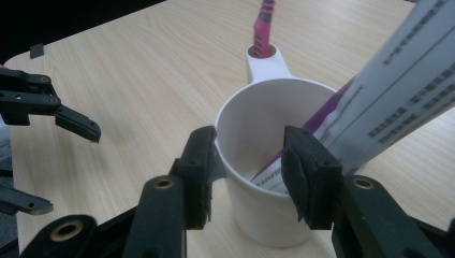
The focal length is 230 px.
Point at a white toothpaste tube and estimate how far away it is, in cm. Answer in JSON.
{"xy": [398, 94], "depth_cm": 8.0}
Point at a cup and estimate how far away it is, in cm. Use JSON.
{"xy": [280, 99], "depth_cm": 14.2}
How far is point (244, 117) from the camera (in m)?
0.15
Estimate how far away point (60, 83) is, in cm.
33.2
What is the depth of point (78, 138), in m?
0.26
